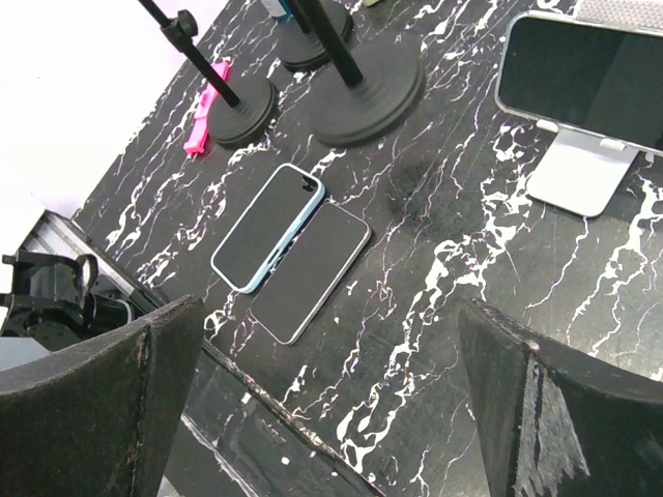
### In this picture, how far from the camera is the point at x=599, y=464?
6.5 centimetres

### Which of the point at x=380, y=23 and the point at x=387, y=273 is at the front, depth-wise?
The point at x=387, y=273

### Is the point at x=599, y=40 or the point at x=146, y=472 the nearer one?
The point at x=146, y=472

### Give the depth of the point at x=260, y=345 relative to the camera.
46.6 centimetres

### Is distance camera to the point at x=422, y=245 smaller than 20 centimetres? (yes/no)
No

